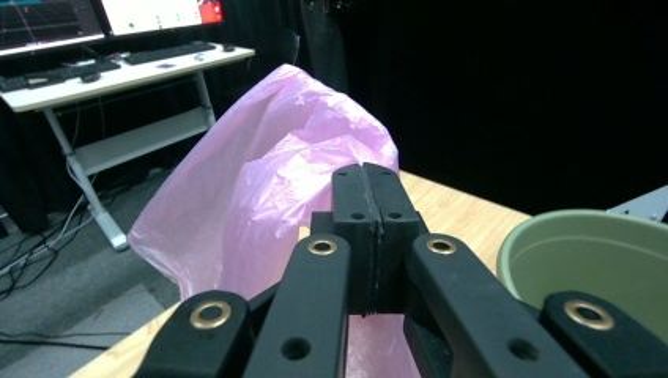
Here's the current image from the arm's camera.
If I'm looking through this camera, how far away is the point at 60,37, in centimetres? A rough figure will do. 154 centimetres
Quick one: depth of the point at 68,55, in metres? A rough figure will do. 1.59 metres
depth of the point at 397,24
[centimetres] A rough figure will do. 137 centimetres
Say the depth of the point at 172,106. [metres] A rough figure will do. 2.10 metres
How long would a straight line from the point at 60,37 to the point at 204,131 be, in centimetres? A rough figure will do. 90 centimetres
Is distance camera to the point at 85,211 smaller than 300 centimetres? yep
